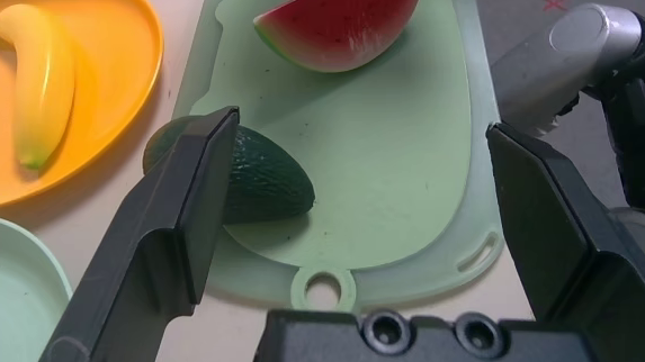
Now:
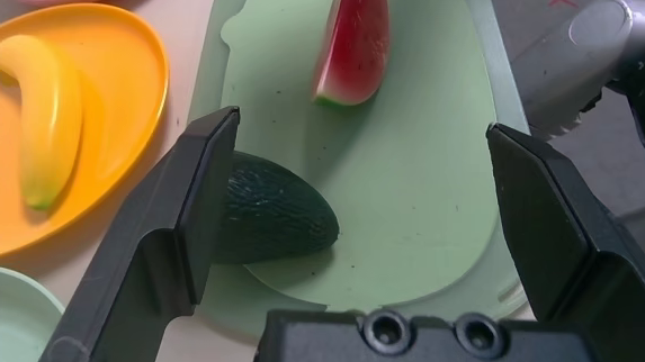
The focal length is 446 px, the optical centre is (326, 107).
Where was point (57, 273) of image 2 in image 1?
[50, 226]
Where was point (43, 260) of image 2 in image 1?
[35, 212]
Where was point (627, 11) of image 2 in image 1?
[605, 20]
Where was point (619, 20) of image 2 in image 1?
[597, 28]
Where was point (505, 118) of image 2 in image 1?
[478, 105]
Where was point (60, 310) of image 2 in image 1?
[49, 258]
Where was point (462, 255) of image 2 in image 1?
[427, 228]
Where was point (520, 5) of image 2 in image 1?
[513, 9]
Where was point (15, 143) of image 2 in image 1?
[11, 105]
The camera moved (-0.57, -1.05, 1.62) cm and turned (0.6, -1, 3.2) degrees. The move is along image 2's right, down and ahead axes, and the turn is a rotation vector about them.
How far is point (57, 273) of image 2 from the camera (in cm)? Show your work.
In image 1: (50, 226)
Lens distortion: small
With the camera's turn undone = (50, 226) rotated by (-0.6, 1, -3.2) degrees = (67, 245)
Parallax in y = 245 - 273 = -28 px
Pixels from centre = 245 - 107 = 138 px
Depth = (focal length · move down - pixels from centre · move ahead) / parallax = (446 · (-1.05) - 138 · 1.62) / (-28) = (-468.3 - 223.56) / (-28) = -691.86 / (-28) = 24.7 cm
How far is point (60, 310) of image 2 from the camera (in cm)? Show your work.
In image 1: (49, 258)
Lens distortion: small
With the camera's turn undone = (49, 258) rotated by (-0.6, 1, -3.2) degrees = (68, 277)
Parallax in y = 277 - 310 = -33 px
Pixels from centre = 277 - 107 = 170 px
Depth = (focal length · move down - pixels from centre · move ahead) / parallax = (446 · (-1.05) - 170 · 1.62) / (-33) = (-468.3 - 275.4) / (-33) = -743.7 / (-33) = 22.5 cm
